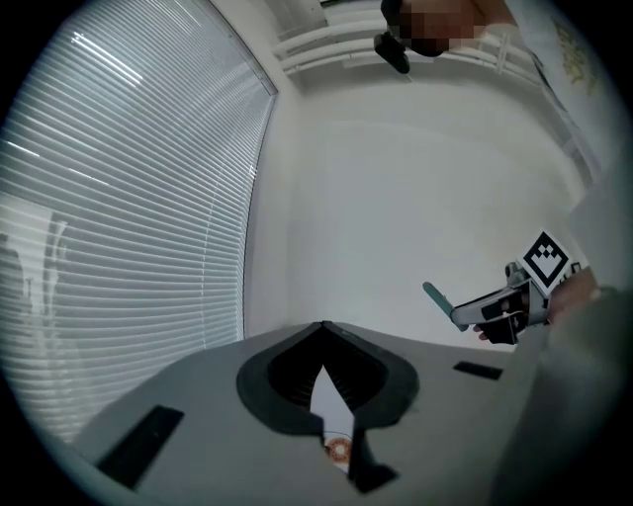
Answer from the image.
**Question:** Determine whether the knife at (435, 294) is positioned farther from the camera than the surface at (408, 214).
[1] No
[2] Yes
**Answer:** [1] No

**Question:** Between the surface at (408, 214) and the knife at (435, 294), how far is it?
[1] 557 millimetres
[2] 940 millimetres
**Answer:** [1] 557 millimetres

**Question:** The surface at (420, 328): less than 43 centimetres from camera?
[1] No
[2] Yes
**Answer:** [1] No

